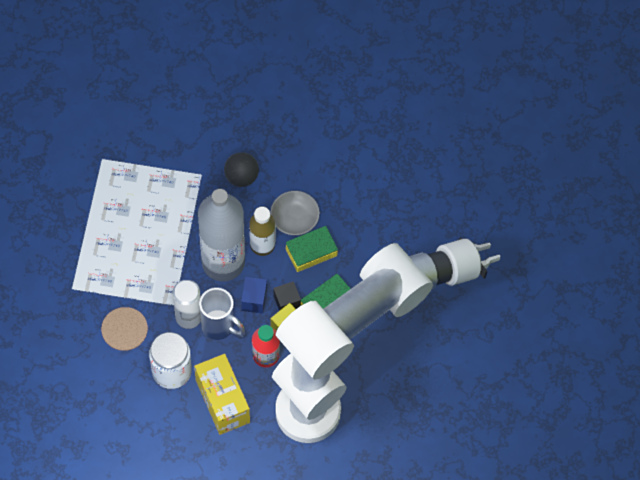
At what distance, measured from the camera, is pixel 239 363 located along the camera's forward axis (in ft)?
14.087

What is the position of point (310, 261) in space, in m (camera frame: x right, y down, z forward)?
(-0.019, 0.043, 4.355)

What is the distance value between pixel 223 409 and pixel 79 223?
21.08 inches

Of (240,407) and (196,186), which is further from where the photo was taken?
(196,186)

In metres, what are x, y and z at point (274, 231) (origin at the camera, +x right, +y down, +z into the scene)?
(-0.091, -0.017, 4.322)

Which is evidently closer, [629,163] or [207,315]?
[207,315]

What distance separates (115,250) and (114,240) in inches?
0.89

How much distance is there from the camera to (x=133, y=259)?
14.377 ft

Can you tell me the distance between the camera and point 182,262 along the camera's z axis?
4.381m

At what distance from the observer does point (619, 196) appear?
4.461 m

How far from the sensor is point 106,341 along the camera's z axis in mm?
4303

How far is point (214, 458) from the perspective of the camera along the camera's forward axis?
421.1cm

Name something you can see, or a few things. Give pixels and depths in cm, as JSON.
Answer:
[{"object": "jar", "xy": [170, 360], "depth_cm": 416.8}, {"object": "sponge", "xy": [311, 249], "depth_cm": 436.2}]

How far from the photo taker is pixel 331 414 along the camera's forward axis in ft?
13.832

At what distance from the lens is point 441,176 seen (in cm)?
447.2

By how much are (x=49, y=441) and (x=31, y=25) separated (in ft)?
3.082

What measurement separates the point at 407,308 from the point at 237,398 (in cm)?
37.3
